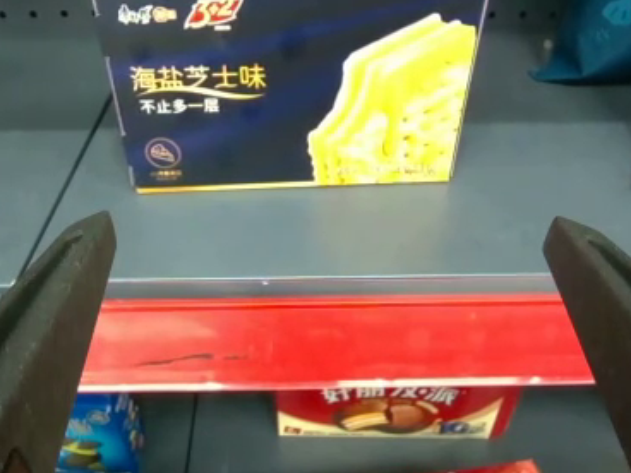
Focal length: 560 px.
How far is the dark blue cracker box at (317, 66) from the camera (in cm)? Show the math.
Real span ≈ 18.7 cm
Edges: (108, 73), (475, 61)
Apparent span = √((475 - 108)² + (73 - 61)²) = 367 px
Distance = focal length · real span / apparent span = 560 · 18.7 / 367 = 28.5 cm
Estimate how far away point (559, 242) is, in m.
0.122
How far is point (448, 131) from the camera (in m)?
0.314
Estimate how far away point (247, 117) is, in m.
0.297
